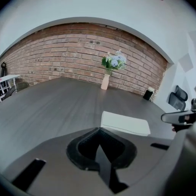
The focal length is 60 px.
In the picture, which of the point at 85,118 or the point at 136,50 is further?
the point at 136,50

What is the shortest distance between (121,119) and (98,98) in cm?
19.2

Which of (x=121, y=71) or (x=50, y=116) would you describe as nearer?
(x=50, y=116)

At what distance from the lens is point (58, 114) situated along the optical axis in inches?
6.27

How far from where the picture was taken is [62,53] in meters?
0.502

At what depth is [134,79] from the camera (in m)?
0.629

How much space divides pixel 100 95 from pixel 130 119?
0.233 m

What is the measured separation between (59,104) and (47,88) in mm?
201

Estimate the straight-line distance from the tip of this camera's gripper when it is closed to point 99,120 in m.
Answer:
0.075

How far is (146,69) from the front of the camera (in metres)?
0.564

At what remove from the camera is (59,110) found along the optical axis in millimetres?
176

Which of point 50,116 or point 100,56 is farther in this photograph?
point 100,56

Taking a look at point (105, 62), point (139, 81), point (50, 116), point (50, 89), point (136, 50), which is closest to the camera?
point (50, 116)

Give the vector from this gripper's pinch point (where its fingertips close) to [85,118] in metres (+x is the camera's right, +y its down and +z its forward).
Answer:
(-0.049, 0.012, 0.065)

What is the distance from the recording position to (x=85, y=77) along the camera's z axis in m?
0.627

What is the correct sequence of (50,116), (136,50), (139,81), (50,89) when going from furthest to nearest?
1. (139,81)
2. (136,50)
3. (50,89)
4. (50,116)

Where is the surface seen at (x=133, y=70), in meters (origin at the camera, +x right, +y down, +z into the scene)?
(0.418, -0.329, 0.583)

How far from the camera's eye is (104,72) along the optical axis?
0.606m

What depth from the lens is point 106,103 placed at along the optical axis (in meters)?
0.292

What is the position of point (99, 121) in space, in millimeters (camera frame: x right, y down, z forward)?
(4, 77, 177)

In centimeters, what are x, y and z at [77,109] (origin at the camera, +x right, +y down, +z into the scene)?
(-7.5, 4.2, 20.7)

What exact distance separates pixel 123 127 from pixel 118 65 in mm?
369

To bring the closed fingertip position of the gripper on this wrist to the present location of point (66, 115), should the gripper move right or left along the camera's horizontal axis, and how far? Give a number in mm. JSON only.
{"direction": "left", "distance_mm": 108}

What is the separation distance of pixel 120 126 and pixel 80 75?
63.5 centimetres

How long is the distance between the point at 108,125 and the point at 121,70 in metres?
0.639

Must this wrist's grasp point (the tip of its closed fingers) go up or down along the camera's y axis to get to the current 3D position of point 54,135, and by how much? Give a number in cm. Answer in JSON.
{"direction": "down", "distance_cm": 3.5}

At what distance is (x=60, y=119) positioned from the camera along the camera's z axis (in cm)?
14.5
